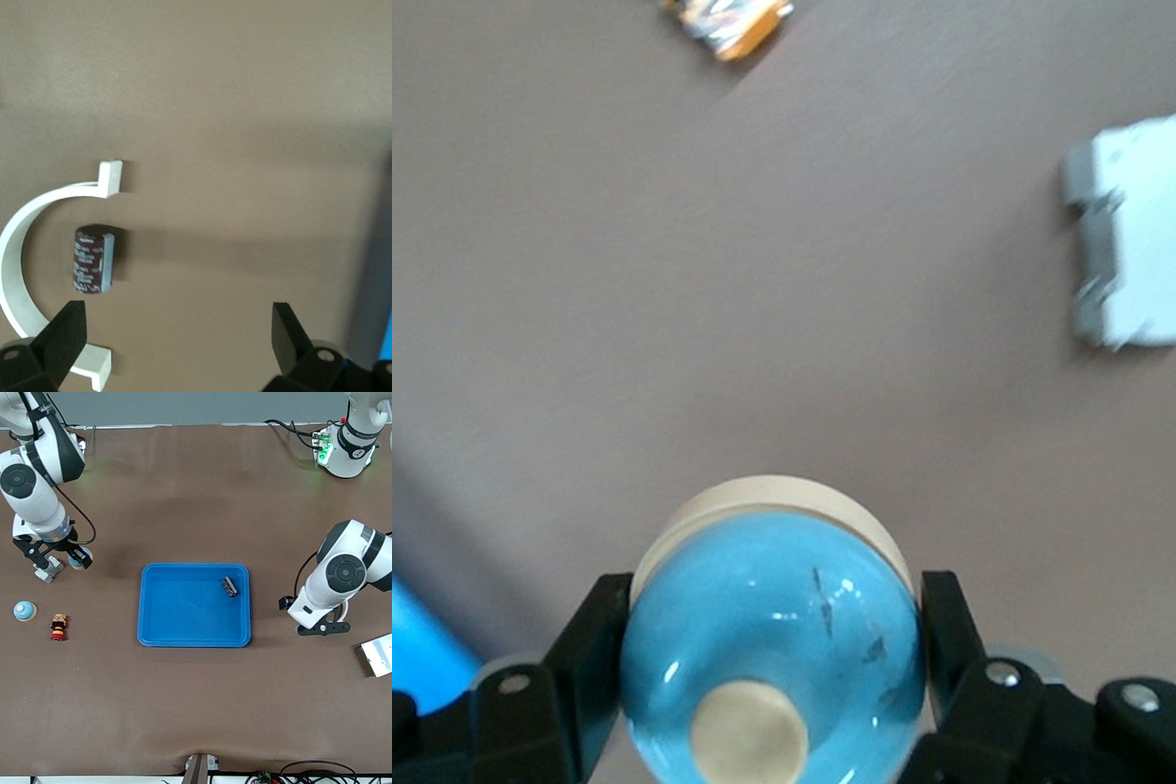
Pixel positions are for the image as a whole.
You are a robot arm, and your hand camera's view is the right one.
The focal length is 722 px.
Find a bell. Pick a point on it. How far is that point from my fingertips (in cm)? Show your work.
Where the fingertips would meet: pixel (776, 602), depth ≈ 16.4 cm
Bell: pixel (773, 627), depth ≈ 12.1 cm
Forward = object depth − fingertip depth = 12.1 − 16.4 = -4.3 cm
Right of the fingertips ≈ 0.2 cm
Down from the fingertips ≈ -1.1 cm
Straight-line distance = √(forward² + right² + down²) = √((-4.3)² + 0.2² + (-1.1)²) = 4.4 cm
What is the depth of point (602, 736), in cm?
13.0
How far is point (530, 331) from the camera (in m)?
0.294
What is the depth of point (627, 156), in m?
0.286
